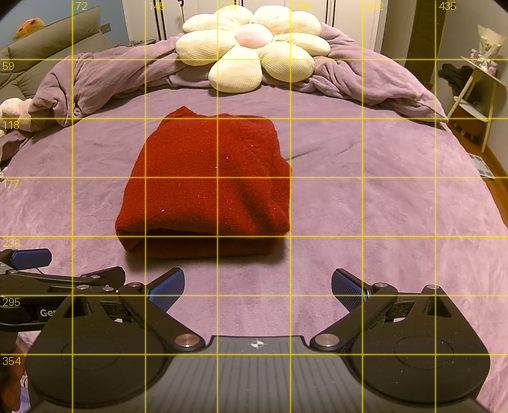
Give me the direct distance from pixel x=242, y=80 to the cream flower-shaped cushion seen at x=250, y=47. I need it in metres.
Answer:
0.166 m
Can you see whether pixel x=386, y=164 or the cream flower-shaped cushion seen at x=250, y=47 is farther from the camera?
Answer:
the cream flower-shaped cushion seen at x=250, y=47
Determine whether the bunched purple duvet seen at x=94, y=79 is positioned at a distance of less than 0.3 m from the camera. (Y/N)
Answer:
N
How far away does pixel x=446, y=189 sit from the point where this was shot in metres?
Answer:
0.358 m
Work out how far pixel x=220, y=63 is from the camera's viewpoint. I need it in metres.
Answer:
0.605 m
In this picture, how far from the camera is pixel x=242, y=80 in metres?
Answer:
0.604 m
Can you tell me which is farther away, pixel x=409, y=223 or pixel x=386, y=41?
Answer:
pixel x=386, y=41
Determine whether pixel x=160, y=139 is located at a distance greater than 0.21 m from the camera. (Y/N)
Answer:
Y
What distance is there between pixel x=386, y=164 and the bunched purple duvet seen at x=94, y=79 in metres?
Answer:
0.902 m
